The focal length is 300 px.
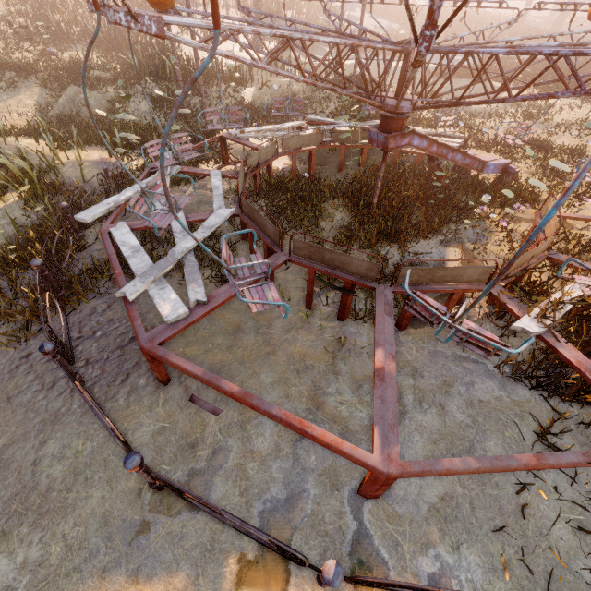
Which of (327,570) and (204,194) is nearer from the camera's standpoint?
(327,570)

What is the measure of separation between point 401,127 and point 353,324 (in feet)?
13.3

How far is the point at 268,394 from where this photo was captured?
438cm

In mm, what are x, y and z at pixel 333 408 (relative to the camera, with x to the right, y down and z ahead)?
(545, 1608, 4199)

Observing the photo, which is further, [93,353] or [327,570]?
[93,353]

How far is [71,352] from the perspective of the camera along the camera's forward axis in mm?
4516

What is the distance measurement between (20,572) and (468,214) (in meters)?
10.1

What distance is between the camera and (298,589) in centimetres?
288

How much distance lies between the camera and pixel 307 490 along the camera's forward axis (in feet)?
11.4

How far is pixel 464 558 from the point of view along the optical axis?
3.10m

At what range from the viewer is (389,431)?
309cm

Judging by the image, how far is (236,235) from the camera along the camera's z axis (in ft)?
25.1

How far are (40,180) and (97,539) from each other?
967cm

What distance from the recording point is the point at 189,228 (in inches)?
286

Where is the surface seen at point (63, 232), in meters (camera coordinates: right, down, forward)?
(-5.22, -1.42, 6.64)

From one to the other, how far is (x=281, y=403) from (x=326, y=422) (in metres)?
0.69

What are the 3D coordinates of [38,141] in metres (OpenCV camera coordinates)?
(-9.82, -5.87, 11.28)

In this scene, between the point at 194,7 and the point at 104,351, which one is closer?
the point at 104,351

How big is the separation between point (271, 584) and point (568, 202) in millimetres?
10903

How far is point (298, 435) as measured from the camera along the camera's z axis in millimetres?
3924

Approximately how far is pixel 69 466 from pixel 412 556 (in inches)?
159

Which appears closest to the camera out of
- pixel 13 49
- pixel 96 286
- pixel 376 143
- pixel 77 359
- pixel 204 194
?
pixel 77 359

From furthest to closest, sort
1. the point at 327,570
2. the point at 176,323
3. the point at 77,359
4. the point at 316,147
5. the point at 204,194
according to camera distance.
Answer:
the point at 316,147 > the point at 204,194 > the point at 77,359 > the point at 176,323 > the point at 327,570
